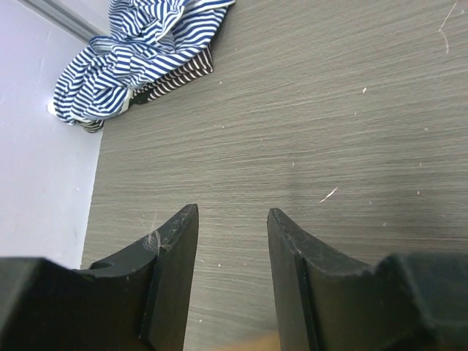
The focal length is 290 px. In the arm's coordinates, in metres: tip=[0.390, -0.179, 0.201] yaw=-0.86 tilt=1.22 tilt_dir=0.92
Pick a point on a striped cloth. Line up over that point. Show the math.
Striped cloth: pixel (156, 36)
Spot straight below the gripper: (315, 235)
Offset right in the picture ≈ -0.192 m
Offset up in the picture ≈ 0.283 m
Picture right, in the arm's axes = (cos(yaw), sin(yaw)) = (cos(-0.86), sin(-0.86)) = (0.652, -0.758)
Picture up, in the arm's axes = (-sin(yaw), cos(yaw)) = (0.758, 0.652)
Move = offset right · picture right + offset up · picture up = -0.192 · (0.652, -0.758) + 0.283 · (0.758, 0.652) = (0.089, 0.330) m
Goal = tip + move = (0.390, -0.179) + (0.089, 0.330) = (0.479, 0.151) m
Distance to move = √(0.089² + 0.330²) = 0.342 m
Already lined up (within 0.02 m)? 0.342 ≥ 0.02, so no
